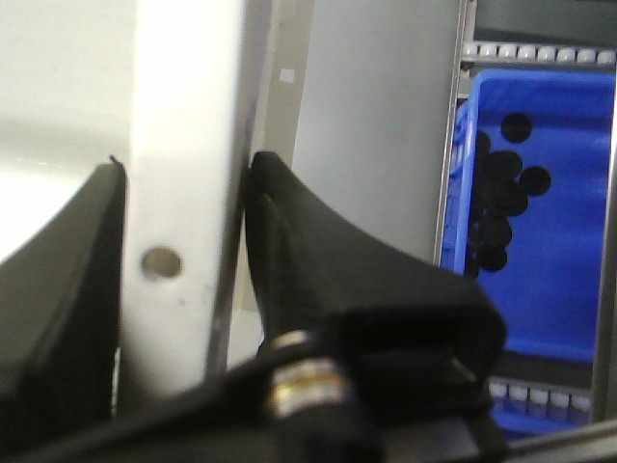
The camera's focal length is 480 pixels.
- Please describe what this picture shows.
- A dark gripper holds a pale, elongated object in the foreground, while a blue container with round black items sits on the right beside a grey surface.
- Are the camera and the blue bin located at x=569, y=271 less than 0.4 m apart?
- no
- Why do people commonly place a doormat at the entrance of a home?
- People use a doormat so that visitors can wipe dirt and moisture from their shoes before entering.
- distance camera the spot at pixel x=134, y=280
Reply in plain English.
- 0.084 m.
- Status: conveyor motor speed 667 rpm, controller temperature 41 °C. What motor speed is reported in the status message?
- The reported motor speed is 667 rpm.
- Work out how far the spot at pixel x=218, y=299 is from the camera's viewpoint. Reply in plain English.
- Close to 0.088 m.
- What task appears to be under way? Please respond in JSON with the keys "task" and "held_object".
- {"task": "gripping and handling an object", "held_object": "pale, elongated item"}
- What's the as-the-crow-flies distance from the spot at pixel x=603, y=412 to the blue bin located at x=569, y=271? Reply in plain English.
- Just about 0.381 m.
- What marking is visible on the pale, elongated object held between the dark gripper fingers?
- A round brownish spot
